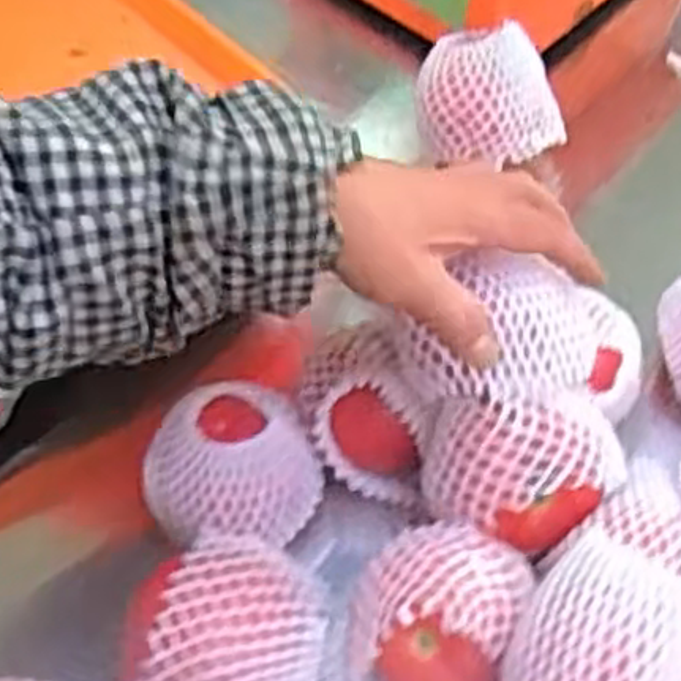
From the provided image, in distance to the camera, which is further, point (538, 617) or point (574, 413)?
point (574, 413)

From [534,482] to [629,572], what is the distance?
6.7cm

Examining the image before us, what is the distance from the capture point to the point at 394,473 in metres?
0.55

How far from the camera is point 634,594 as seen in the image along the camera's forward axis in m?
0.42

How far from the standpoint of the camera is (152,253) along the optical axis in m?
0.41

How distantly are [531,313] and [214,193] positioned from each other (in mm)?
159

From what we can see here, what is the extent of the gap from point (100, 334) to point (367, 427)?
0.15 meters

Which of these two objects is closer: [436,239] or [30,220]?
[30,220]

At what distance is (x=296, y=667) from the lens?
1.526 feet

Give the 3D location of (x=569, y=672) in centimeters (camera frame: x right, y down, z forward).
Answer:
(8.8, 12.7, 41.4)

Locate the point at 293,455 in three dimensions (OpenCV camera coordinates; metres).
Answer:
(-0.022, 0.054, 0.519)

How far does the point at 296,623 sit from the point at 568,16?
0.46 metres

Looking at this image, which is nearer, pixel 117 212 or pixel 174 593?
pixel 117 212

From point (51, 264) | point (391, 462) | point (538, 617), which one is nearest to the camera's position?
point (51, 264)

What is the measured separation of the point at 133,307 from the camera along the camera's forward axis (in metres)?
0.43

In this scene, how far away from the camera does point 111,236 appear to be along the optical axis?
39.9 cm

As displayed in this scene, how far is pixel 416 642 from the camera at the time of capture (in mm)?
474

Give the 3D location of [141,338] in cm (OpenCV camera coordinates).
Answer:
(-7.7, -0.1, 44.0)

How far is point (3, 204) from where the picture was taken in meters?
0.38

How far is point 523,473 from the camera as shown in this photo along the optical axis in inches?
18.75

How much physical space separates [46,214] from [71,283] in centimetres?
2.6

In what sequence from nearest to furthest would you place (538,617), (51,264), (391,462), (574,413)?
(51,264) < (538,617) < (574,413) < (391,462)

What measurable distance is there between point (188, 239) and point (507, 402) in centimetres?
16.0
